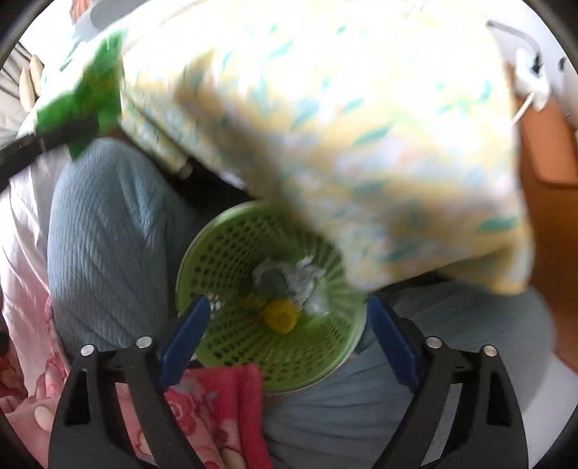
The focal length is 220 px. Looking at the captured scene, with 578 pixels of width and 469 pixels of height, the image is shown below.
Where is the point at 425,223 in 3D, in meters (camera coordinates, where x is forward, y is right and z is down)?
(0.096, 0.068, -0.007)

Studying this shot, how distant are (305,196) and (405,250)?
0.289 ft

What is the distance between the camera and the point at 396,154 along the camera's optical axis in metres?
0.084

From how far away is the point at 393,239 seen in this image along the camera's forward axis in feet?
0.413

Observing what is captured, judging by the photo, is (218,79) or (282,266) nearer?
(218,79)

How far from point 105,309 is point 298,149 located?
0.785 ft

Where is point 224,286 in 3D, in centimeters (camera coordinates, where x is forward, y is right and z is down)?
(43.8, -13.0, 10.1)

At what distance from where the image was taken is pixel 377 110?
0.082 m

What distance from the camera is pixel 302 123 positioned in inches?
3.95

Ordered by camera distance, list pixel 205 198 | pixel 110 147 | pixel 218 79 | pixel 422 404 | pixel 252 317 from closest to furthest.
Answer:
1. pixel 422 404
2. pixel 218 79
3. pixel 110 147
4. pixel 205 198
5. pixel 252 317

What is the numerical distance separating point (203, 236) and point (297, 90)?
0.868ft

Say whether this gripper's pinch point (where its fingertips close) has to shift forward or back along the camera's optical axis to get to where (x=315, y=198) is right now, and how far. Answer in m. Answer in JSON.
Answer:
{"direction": "forward", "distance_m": 0.036}

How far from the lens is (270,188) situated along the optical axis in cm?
22.8

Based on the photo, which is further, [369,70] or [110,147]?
[110,147]

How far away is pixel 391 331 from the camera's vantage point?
0.274 ft

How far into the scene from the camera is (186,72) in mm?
118

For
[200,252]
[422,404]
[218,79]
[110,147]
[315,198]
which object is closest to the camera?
[422,404]

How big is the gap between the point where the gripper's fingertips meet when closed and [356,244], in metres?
0.081

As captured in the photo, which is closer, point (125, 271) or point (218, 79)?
point (218, 79)

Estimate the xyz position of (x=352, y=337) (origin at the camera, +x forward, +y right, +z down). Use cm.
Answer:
(25.0, 8.0, 12.4)

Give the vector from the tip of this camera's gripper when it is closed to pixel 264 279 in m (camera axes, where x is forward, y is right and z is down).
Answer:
(0.380, -0.055, 0.059)

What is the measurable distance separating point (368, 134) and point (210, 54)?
129 mm

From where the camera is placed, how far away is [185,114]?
16.0 cm

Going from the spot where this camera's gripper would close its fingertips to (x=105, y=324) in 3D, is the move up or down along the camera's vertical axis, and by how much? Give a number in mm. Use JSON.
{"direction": "down", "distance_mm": 55}

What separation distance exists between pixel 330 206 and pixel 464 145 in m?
0.103

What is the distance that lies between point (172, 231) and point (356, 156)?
0.263 m

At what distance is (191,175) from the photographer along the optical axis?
1.081 ft
